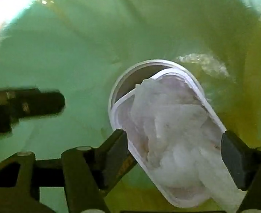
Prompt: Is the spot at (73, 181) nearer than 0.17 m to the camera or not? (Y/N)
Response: Y

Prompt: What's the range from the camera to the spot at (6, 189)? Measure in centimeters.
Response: Looks like 6.8 cm.

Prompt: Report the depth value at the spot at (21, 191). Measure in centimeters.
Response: 6.8 cm.

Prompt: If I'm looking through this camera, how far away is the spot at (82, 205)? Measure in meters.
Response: Estimated at 0.066 m.

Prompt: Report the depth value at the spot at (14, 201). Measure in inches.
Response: Somewhere near 2.5 in.

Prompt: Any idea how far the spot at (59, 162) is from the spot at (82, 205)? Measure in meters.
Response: Just about 0.033 m.

